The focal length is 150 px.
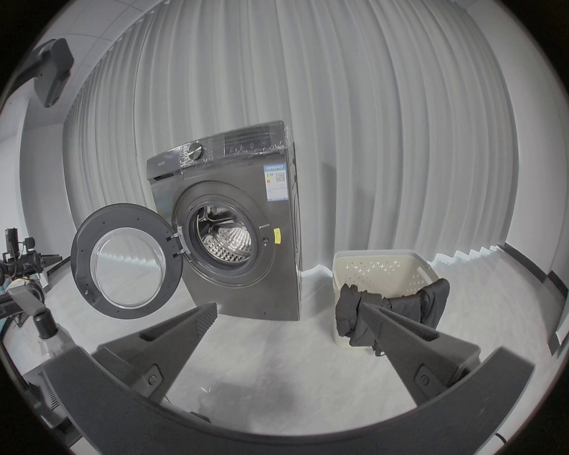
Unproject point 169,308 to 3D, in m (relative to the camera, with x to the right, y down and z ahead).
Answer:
(-0.747, 0.531, 0.785)

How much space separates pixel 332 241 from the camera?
37.78 inches

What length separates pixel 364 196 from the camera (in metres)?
0.84

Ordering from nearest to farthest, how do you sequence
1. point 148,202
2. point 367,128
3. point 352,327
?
point 352,327 → point 367,128 → point 148,202

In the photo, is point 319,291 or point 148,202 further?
point 148,202

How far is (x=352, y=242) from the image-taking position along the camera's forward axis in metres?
1.00

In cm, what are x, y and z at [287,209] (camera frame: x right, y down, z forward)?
(0.8, -5.6, 49.2)

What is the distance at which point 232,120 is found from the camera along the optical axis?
799 mm

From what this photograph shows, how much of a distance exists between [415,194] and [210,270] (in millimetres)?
1254

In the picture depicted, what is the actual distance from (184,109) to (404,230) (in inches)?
67.66

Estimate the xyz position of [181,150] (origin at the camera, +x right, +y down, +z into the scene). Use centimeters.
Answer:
(-36.8, -27.6, 45.5)

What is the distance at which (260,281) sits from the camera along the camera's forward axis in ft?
2.01

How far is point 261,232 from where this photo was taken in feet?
1.77

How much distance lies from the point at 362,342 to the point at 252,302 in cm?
48.7

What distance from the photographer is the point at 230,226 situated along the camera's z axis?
2.798 ft

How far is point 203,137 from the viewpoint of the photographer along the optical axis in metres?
0.44

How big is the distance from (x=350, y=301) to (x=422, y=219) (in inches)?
34.01

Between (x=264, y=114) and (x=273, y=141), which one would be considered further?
(x=264, y=114)

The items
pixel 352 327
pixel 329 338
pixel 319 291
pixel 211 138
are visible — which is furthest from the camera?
pixel 319 291

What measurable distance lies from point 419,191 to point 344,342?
969mm

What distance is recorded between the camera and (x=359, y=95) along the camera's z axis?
63.3 centimetres

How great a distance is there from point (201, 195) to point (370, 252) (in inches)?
28.22

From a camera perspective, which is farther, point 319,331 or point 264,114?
point 264,114
